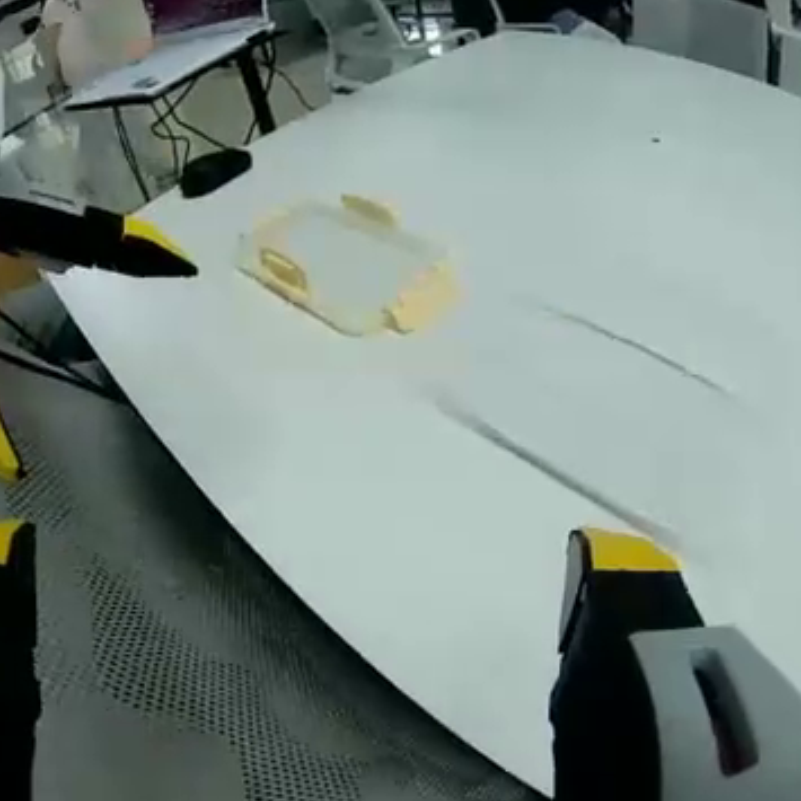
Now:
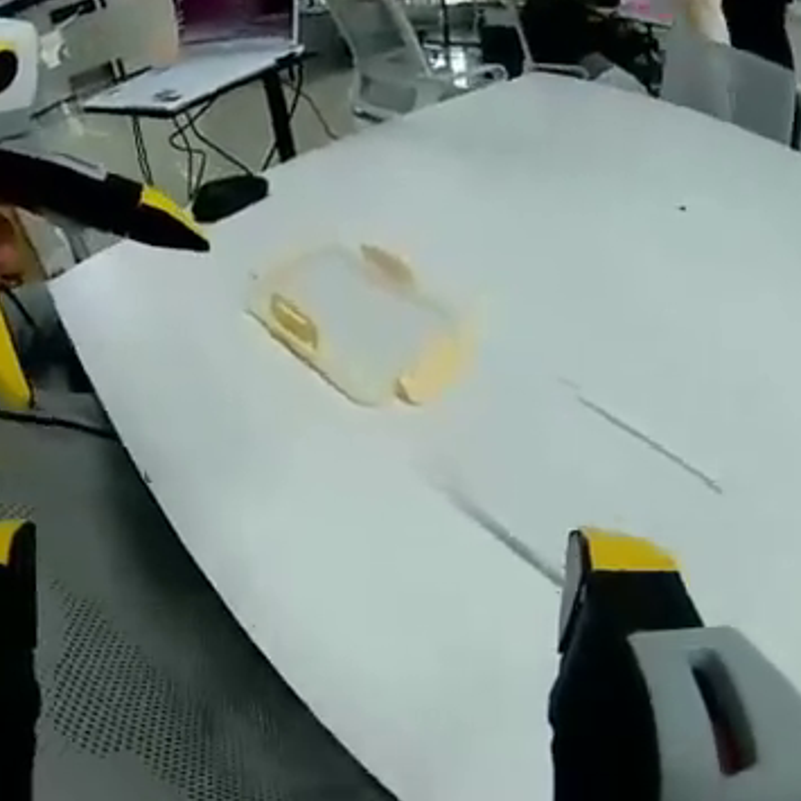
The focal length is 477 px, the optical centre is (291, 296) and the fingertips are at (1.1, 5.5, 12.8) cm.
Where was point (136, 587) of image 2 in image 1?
[159, 534]
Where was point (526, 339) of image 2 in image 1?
[509, 267]
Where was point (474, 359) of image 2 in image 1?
[459, 288]
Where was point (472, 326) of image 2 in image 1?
[457, 261]
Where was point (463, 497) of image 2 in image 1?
[458, 409]
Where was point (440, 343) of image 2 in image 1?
[426, 277]
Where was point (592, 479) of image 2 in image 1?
[587, 390]
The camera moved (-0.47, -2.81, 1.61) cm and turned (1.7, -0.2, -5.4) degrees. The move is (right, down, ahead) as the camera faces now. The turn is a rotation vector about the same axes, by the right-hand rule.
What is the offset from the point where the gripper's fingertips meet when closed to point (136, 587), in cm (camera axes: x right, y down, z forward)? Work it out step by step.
In image 1: (159, 534)
Lens distortion: too large to triangulate
Estimated depth ≈ 21.5 cm
Right of the camera ≈ -8.4 cm
Down from the camera ≈ 15.9 cm
From the fingertips = (right, down, depth) - fingertips = (-8.4, 15.9, 21.5) - (1.1, 5.5, 12.8) = (-9.5, 10.4, 8.7) cm
Between the fingers? no
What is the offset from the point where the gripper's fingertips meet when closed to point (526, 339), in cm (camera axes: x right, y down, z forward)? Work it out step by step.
In image 1: (509, 267)
Lens distortion: too large to triangulate
Estimated depth ≈ 31.2 cm
Right of the camera ≈ 16.9 cm
Down from the camera ≈ 3.1 cm
From the fingertips = (right, down, depth) - fingertips = (16.9, 3.1, 31.2) - (1.1, 5.5, 12.8) = (15.8, -2.4, 18.4) cm
Between the fingers? no
